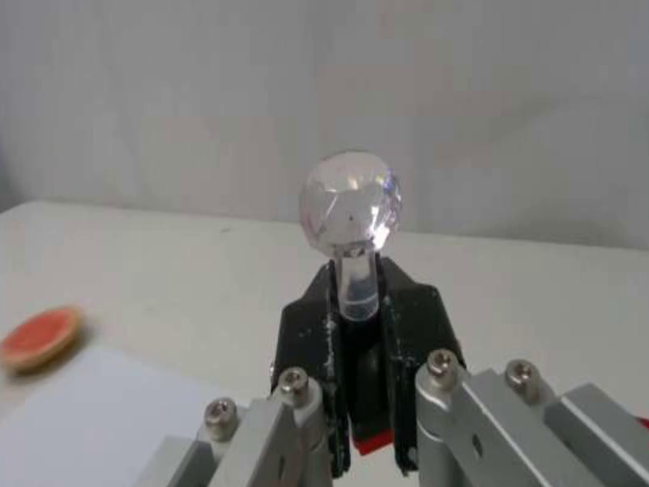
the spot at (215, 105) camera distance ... 479 mm
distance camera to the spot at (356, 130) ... 413 mm
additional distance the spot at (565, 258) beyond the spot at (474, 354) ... 63 mm
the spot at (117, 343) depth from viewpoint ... 374 mm
